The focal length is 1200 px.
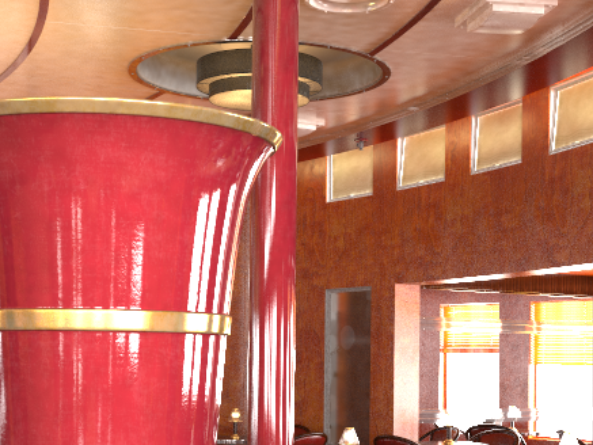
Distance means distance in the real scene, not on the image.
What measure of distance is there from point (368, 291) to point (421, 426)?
4.16 ft

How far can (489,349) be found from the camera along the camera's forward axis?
10.9 meters

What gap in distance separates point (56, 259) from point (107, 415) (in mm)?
161

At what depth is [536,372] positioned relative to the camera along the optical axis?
36.7 ft

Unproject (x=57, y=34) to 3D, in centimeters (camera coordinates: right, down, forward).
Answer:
(-134, -105, 687)

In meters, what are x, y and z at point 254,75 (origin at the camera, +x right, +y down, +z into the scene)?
(-0.19, -0.64, 5.36)

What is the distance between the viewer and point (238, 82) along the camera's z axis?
746 cm

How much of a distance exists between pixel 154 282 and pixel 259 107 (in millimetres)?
4165

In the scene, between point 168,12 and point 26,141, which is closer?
point 26,141

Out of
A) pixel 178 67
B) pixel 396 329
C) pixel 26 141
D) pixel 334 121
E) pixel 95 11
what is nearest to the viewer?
pixel 26 141

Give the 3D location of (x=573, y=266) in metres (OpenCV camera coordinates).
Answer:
(1.87, 0.30, 8.20)

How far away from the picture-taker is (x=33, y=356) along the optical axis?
46.3 inches

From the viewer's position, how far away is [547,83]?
7.75m

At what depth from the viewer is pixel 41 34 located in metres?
6.88

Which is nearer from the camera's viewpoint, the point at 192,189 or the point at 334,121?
the point at 192,189

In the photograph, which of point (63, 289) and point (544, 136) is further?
point (544, 136)

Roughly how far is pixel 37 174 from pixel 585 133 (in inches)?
288

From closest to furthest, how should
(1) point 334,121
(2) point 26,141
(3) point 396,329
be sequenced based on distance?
(2) point 26,141 → (1) point 334,121 → (3) point 396,329

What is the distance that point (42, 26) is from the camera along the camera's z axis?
21.9 feet

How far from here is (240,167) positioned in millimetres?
1258

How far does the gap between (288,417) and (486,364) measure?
5959 mm

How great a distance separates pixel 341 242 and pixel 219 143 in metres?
9.64

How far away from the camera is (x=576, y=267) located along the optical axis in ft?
27.3
